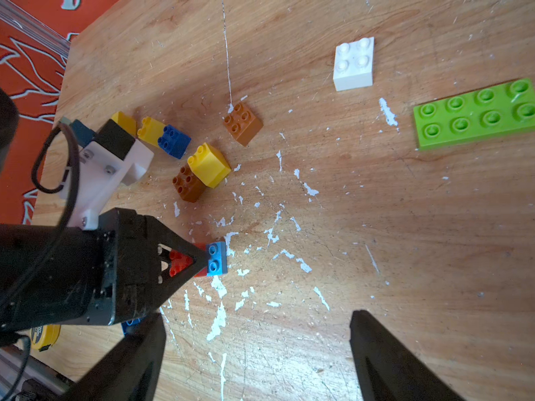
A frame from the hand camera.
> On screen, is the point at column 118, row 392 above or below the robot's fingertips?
The point at column 118, row 392 appears below the robot's fingertips in the photo.
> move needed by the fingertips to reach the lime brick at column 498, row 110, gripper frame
Roughly 16.1cm right, 6.8cm up and 9.7cm forward.
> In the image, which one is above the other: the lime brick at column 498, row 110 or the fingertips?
The lime brick at column 498, row 110 appears above the fingertips in the image.
